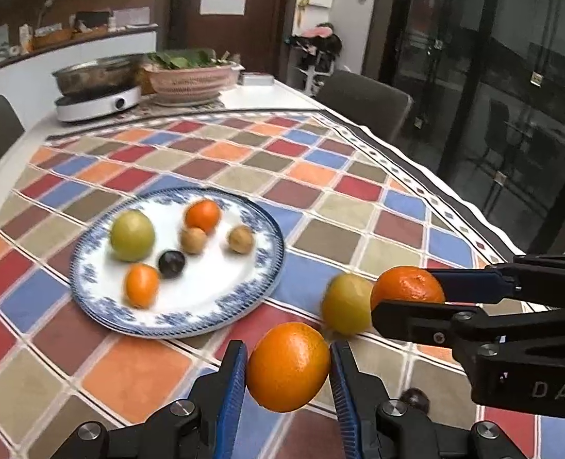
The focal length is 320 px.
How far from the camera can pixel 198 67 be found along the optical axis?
2.651 ft

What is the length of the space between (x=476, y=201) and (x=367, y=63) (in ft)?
3.60

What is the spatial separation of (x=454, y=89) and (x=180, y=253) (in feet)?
5.35

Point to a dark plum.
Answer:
(415, 400)

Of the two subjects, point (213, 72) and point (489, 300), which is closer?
point (489, 300)

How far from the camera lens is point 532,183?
1028mm

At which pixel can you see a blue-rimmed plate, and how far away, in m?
(261, 279), 0.277 m

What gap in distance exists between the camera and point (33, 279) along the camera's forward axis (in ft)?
0.84

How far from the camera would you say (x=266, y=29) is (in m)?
2.13

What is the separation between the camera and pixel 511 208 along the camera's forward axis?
114.4cm

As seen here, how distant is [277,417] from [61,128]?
32.50 inches

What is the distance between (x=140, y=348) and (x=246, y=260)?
5.19 inches

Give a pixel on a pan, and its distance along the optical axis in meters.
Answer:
(95, 77), 0.612 meters

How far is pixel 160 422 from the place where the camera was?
63 mm

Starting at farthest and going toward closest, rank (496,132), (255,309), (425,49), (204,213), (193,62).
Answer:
(425,49), (496,132), (193,62), (204,213), (255,309)

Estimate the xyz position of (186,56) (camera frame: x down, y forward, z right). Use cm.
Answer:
(-54.3, 84.9, -29.2)

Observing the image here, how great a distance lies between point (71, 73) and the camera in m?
0.60

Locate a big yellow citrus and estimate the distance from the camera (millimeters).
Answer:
(345,304), 230 millimeters

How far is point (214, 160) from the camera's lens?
498mm

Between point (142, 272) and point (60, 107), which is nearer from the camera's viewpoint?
point (142, 272)

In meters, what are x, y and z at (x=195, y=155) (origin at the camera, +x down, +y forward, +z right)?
(-0.126, 0.508, -0.145)
